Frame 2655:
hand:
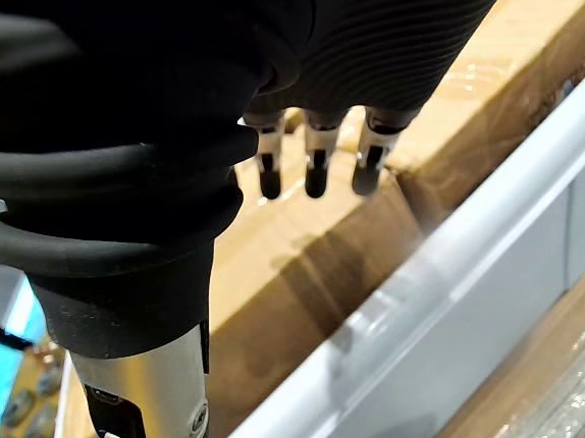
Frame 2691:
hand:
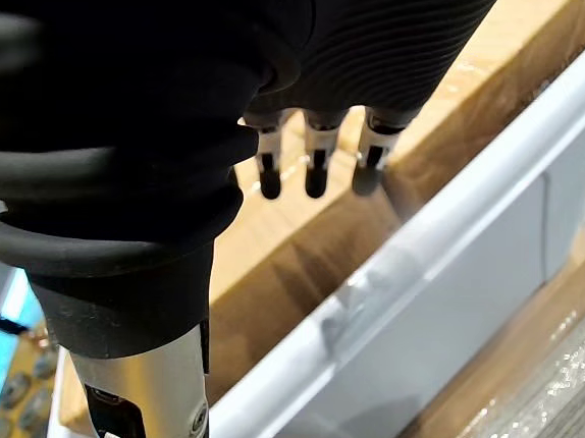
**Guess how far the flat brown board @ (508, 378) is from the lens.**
Approximately 48.9 centimetres.

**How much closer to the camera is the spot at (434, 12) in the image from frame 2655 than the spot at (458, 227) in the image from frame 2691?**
14.7 centimetres.

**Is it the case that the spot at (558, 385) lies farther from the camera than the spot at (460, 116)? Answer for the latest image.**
Yes.

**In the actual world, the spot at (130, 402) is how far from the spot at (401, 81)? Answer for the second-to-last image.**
Approximately 10.6 centimetres.

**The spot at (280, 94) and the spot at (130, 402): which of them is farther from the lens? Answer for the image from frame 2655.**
The spot at (280, 94).

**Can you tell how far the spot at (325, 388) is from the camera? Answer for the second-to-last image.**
Approximately 17.2 centimetres.

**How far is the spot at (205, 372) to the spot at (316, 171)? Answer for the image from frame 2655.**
Approximately 10.2 centimetres.

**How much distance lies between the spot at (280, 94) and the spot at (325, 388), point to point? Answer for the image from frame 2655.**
Approximately 15.6 centimetres.

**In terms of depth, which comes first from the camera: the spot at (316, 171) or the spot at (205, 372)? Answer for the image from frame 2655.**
The spot at (205, 372).

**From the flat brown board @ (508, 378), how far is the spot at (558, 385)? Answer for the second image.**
Approximately 6.0 centimetres.

